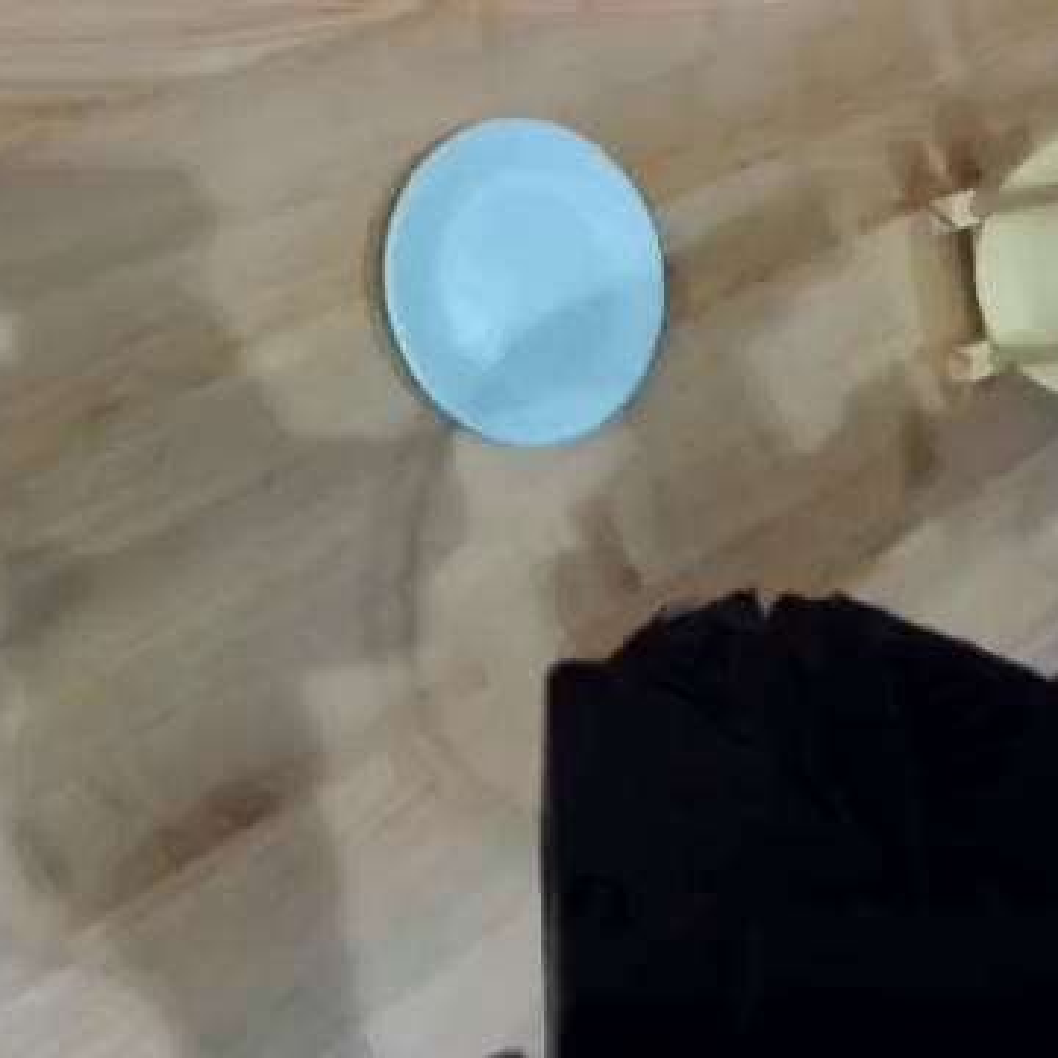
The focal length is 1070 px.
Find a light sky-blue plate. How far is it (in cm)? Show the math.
Position in the image: (524, 265)
Endpoints: (523, 121), (523, 445)
Span in pixels = 445 - 121 = 324 px
Physical span ~ 11.5 cm
Distance from the camera = focal length * physical span / span in pixels = 1070 * 11.5 / 324 = 38.0 cm
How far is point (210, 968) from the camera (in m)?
0.37
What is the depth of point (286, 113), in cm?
35.1
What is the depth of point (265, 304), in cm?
35.4
